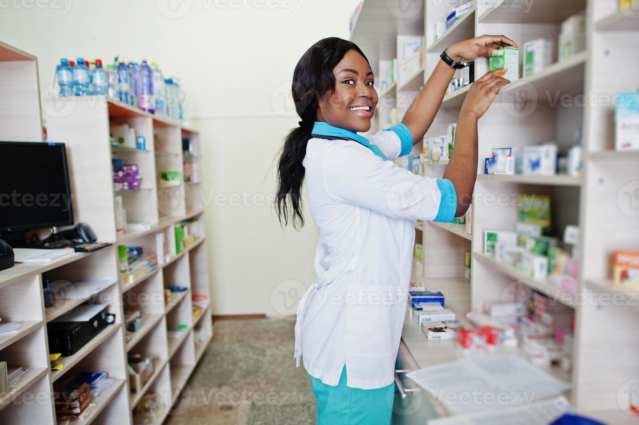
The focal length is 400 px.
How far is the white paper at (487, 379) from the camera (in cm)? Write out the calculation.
Edge pixels: (406, 374), (568, 389)
Real size: about 29.1 cm
Size in pixels = sqrt((568 - 406)^2 + (389 - 374)^2) = 163 px
Distance from the camera = focal length * real size / size in pixels = 400 * 29.1 / 163 = 71.4 cm
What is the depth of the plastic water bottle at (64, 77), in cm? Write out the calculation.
Edge pixels: (63, 58), (65, 96)
Real size: about 21.4 cm
Size in pixels = sqrt((65 - 63)^2 + (96 - 58)^2) = 38 px
Distance from the camera = focal length * real size / size in pixels = 400 * 21.4 / 38 = 225.3 cm
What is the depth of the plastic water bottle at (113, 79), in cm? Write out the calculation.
Edge pixels: (112, 63), (114, 98)
Real size: about 21.6 cm
Size in pixels = sqrt((114 - 112)^2 + (98 - 63)^2) = 35 px
Distance from the camera = focal length * real size / size in pixels = 400 * 21.6 / 35 = 246.9 cm
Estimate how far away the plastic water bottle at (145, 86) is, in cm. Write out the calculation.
Edge pixels: (143, 59), (148, 112)
Real size: about 36.5 cm
Size in pixels = sqrt((148 - 143)^2 + (112 - 59)^2) = 53 px
Distance from the camera = focal length * real size / size in pixels = 400 * 36.5 / 53 = 275.5 cm
